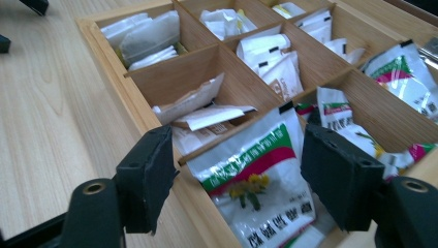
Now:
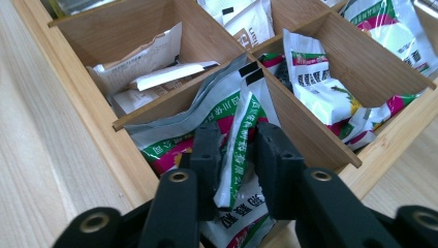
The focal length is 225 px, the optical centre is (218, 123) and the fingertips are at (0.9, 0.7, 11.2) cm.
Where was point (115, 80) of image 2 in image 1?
[165, 118]
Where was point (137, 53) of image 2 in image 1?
[187, 97]
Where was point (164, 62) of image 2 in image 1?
[204, 103]
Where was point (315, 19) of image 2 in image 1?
[340, 74]
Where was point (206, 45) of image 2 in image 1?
[244, 93]
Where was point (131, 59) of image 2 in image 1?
[182, 102]
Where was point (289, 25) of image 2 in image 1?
[315, 77]
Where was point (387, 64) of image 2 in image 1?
[405, 114]
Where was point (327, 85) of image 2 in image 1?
[352, 131]
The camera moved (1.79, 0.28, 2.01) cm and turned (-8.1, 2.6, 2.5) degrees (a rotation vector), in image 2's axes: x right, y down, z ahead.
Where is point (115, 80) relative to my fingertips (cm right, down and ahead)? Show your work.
In image 1: (165, 118)
Lens distortion: small
With the camera's turn undone = (165, 118) rotated by (8.1, -2.6, -2.5) degrees = (152, 88)
Disparity in x = 152 - 115 = 37 px
Pixels from centre = 152 - 218 = -66 px
Depth = (focal length · move right - pixels from centre · move ahead) / disparity = (225 · 1.79 - (-66) · 2.01) / 37 = (402.75 - (-132.66)) / 37 = 535.41 / 37 = 14.5 cm
Right of the camera = (x - centre x) · depth / focal length = (115 - 218) · 14.5 / 225 = -6.6 cm
Down from the camera = (y - centre y) · depth / focal length = (80 - 123) · 14.5 / 225 = -2.8 cm
From the fingertips = (right, down, depth) - fingertips = (-6.6, -2.8, 14.5) - (0.9, 0.7, 11.2) = (-7.5, -3.5, 3.3) cm
Is that point where the fingertips would close? no
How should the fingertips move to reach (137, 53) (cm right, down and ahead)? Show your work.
In image 1: (187, 97)
Lens distortion: small
With the camera's turn undone = (187, 97) rotated by (8.1, -2.6, -2.5) degrees = (174, 65)
Disparity in x = 174 - 137 = 37 px
Pixels from centre = 174 - 218 = -44 px
Depth = (focal length · move right - pixels from centre · move ahead) / disparity = (225 · 1.79 - (-44) · 2.01) / 37 = (402.75 - (-88.44)) / 37 = 491.19 / 37 = 13.3 cm
Right of the camera = (x - centre x) · depth / focal length = (137 - 218) · 13.3 / 225 = -4.8 cm
Down from the camera = (y - centre y) · depth / focal length = (53 - 123) · 13.3 / 225 = -4.1 cm
From the fingertips = (right, down, depth) - fingertips = (-4.8, -4.1, 13.3) - (0.9, 0.7, 11.2) = (-5.7, -4.8, 2.1) cm
Is that point where the fingertips would close? no
